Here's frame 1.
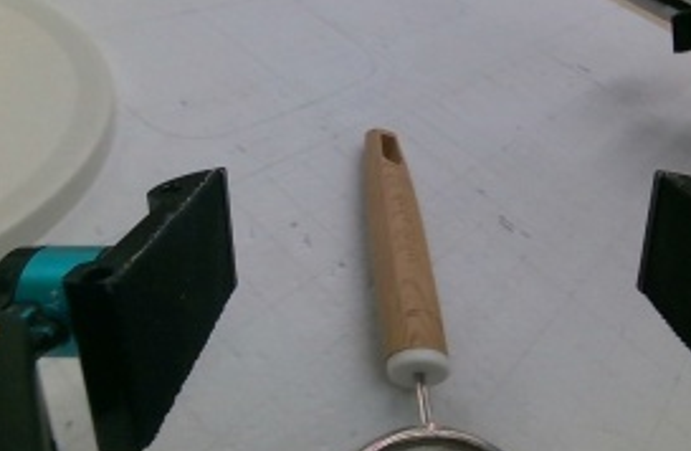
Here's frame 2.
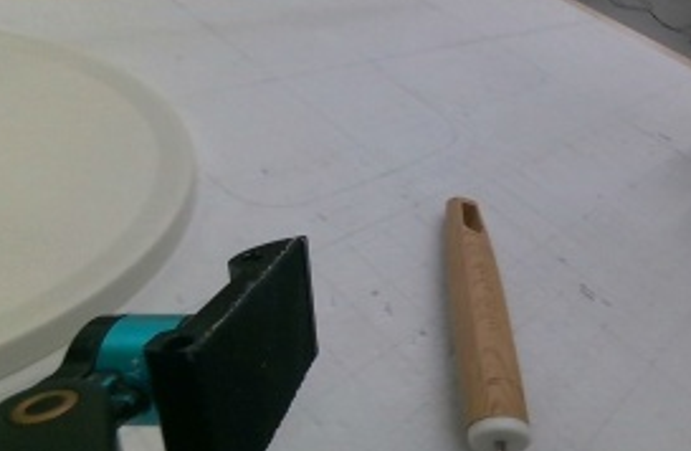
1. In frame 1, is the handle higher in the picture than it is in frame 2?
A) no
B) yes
B
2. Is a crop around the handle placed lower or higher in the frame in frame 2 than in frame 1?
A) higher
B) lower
B
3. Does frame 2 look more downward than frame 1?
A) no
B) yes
A
